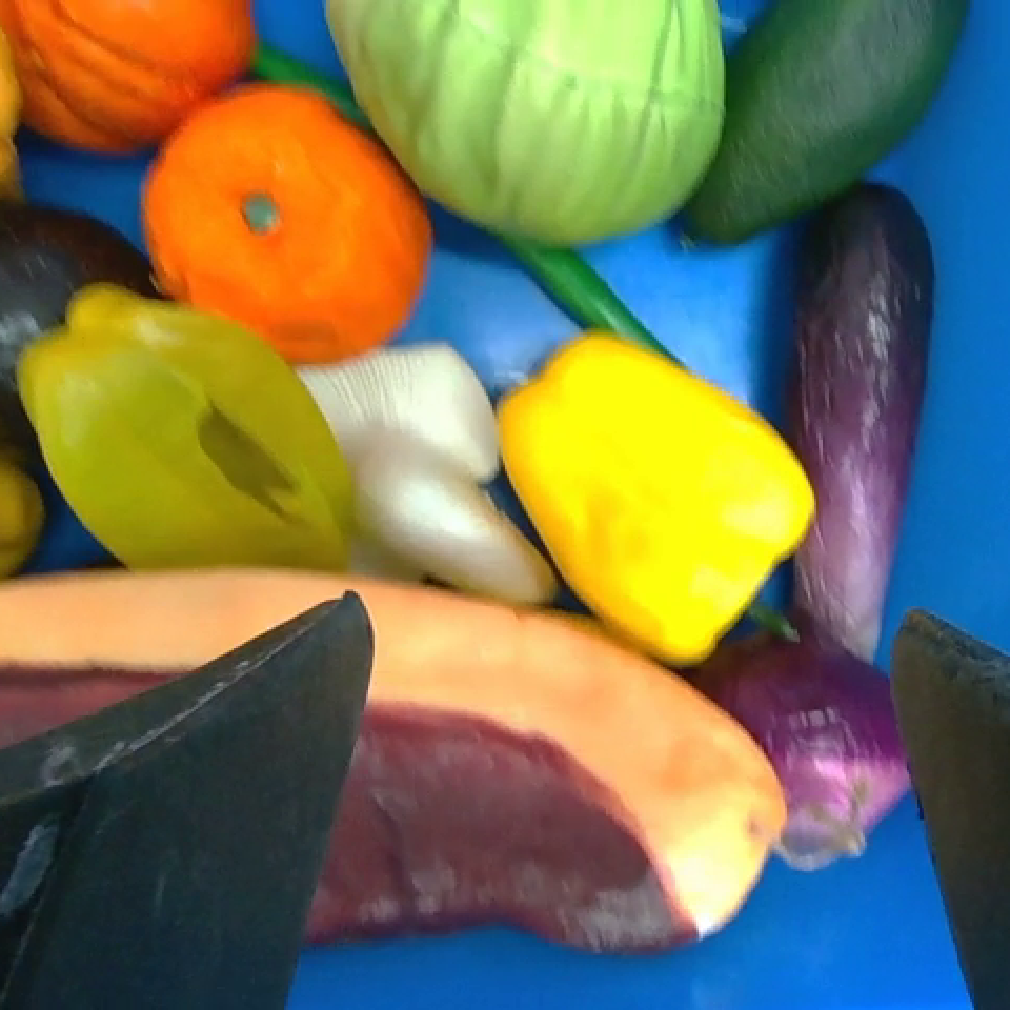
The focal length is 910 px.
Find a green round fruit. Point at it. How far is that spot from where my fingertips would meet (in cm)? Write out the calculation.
Where the fingertips would meet: at (626, 628), depth ≈ 14.9 cm
Green round fruit: at (539, 99), depth ≈ 19.0 cm
Forward = object depth - fingertip depth = 19.0 - 14.9 = 4.1 cm
Right of the fingertips ≈ -1.9 cm
Down from the fingertips ≈ -10.6 cm
Distance = √(forward² + right² + down²) = √(4.1² + (-1.9)² + (-10.6)²) = 11.5 cm
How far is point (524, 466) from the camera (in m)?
0.243
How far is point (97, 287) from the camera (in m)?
0.215
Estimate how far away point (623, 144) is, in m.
0.202
